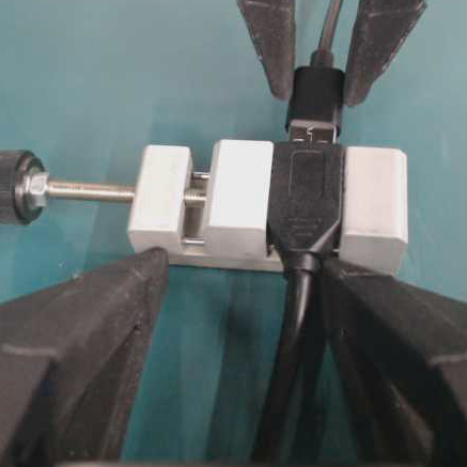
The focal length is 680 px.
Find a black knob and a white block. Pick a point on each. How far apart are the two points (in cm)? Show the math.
Black knob: at (10, 167), depth ≈ 14.3 cm
White block: at (373, 242), depth ≈ 14.9 cm
Offset across the image ≈ 7.9 cm
Depth offset = 14.9 - 14.3 = 0.6 cm
Straight-line distance = √(offset across the image² + depth offset²) = √(7.9² + 0.6²) = 7.9 cm
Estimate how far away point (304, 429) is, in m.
0.138
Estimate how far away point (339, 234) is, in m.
0.153
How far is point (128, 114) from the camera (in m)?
0.181
